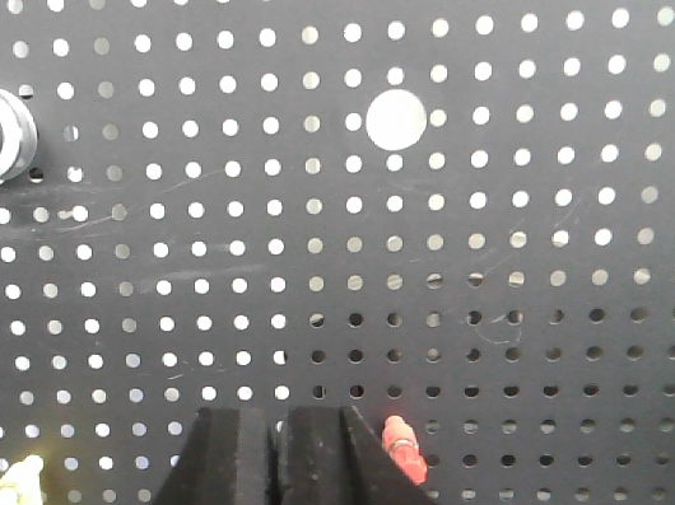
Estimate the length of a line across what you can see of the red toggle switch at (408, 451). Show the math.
Real span: about 2.7 cm
Edges: (385, 423), (427, 474)
Apparent span = sqrt((427 - 385)^2 + (474 - 423)^2) = 66 px
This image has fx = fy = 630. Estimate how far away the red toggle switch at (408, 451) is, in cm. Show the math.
Distance from the camera = focal length * real span / apparent span = 630 * 2.7 / 66 = 25.8 cm
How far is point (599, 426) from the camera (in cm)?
27.3
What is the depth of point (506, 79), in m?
0.247
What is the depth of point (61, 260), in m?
0.273
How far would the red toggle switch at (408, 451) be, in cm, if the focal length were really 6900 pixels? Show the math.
Distance from the camera = focal length * real span / apparent span = 6900 * 2.7 / 66 = 282.3 cm
